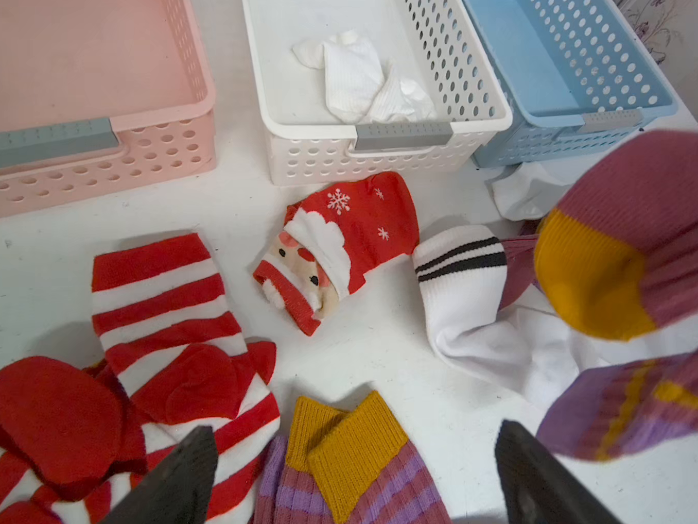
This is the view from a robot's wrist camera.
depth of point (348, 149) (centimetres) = 27
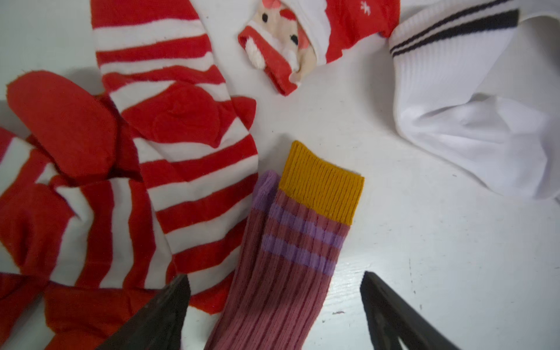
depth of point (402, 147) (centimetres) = 18
